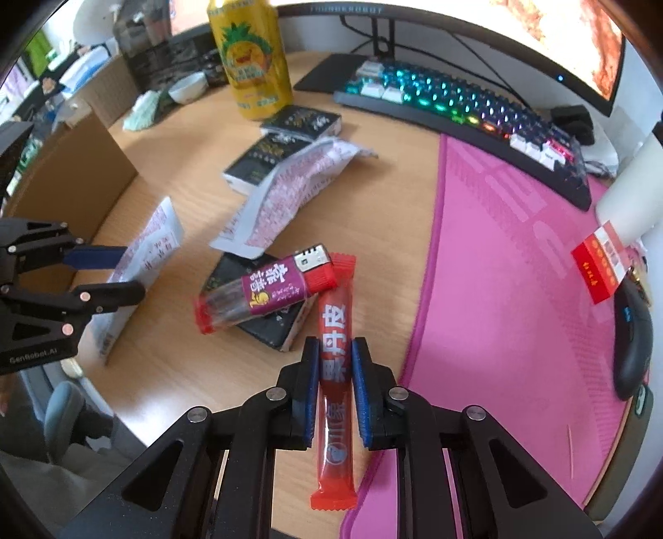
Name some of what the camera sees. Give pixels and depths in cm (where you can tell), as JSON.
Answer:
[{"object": "long red snack stick", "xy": [336, 307], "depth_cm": 11.2}, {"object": "black box", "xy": [269, 328], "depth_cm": 12.5}, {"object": "sachet", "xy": [158, 241]}]

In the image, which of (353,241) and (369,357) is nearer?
(369,357)

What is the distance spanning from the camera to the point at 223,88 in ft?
0.936

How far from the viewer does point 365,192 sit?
17.5cm

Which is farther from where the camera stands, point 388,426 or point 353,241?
point 353,241

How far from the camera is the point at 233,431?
6.4 cm

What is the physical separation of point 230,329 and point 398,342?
0.099m

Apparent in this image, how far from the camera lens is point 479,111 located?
17.4 cm

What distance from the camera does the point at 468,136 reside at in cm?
17.8

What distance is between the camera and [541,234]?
14.5 centimetres

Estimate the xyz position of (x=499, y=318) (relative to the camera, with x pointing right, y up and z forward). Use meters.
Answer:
(0.104, -0.023, 0.130)

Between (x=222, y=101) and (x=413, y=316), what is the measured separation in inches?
13.84

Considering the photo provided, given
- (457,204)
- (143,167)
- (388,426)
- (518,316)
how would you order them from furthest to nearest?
1. (143,167)
2. (457,204)
3. (518,316)
4. (388,426)

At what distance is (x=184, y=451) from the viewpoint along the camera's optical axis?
0.048 meters

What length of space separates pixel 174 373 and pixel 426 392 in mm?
154

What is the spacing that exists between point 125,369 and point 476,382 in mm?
237

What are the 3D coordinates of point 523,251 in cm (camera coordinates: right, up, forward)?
(13.9, 2.1, 14.3)

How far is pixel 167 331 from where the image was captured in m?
0.149
